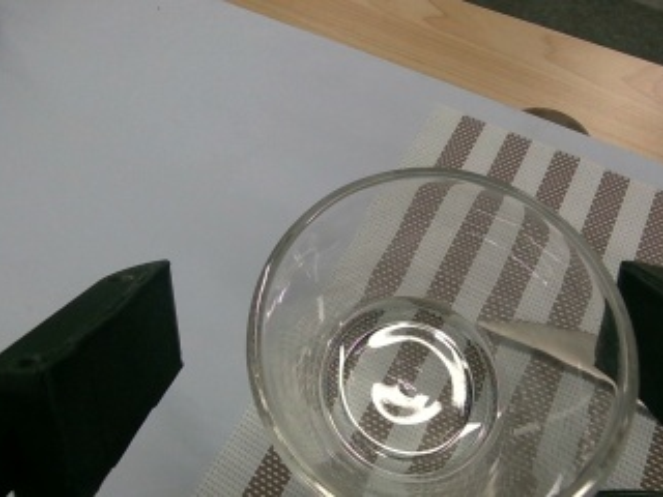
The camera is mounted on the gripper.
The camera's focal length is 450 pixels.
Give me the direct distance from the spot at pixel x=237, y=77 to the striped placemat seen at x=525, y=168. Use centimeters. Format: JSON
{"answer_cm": 15.0}
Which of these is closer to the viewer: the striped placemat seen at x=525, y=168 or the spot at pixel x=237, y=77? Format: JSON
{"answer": "striped placemat seen at x=525, y=168"}
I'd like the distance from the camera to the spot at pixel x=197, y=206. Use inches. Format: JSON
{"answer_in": 8.0}
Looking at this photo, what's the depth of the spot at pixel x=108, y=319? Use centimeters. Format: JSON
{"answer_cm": 7.0}
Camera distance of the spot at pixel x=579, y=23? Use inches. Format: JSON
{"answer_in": 46.0}
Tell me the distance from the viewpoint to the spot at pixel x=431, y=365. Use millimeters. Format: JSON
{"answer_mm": 161}
